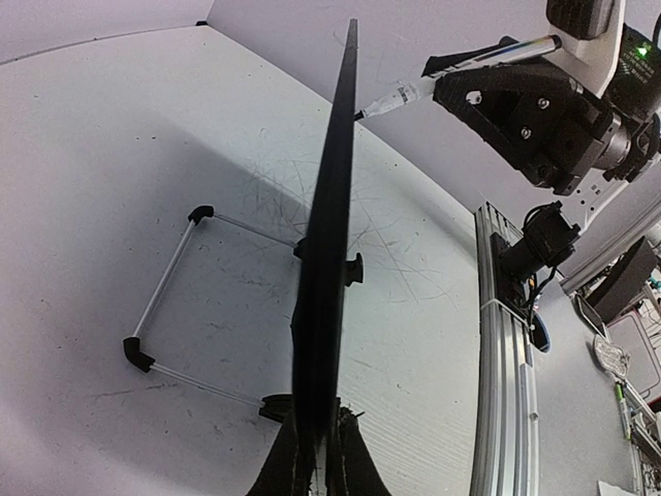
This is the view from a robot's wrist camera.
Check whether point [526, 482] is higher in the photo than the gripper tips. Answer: No.
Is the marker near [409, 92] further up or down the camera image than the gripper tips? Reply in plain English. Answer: The marker near [409, 92] is further up in the camera image.
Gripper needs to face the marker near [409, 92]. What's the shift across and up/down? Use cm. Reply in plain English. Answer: In the wrist camera view, aligning the jaws with the marker near [409, 92] takes a move of 4.3 cm right and 8.5 cm up.
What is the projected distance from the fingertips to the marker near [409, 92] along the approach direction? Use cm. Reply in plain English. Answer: For the fingertips to be even with the marker near [409, 92], the arm must advance 11.7 cm.
